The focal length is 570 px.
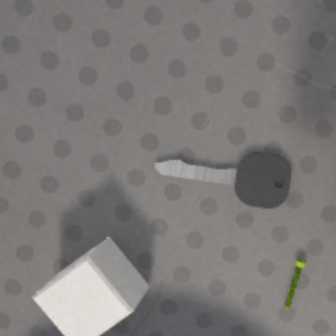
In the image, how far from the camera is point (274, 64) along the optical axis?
9.05 inches

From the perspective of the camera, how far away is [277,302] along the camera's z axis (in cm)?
24.7

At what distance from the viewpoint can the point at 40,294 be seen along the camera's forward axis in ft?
0.780

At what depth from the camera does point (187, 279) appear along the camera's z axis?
0.254m
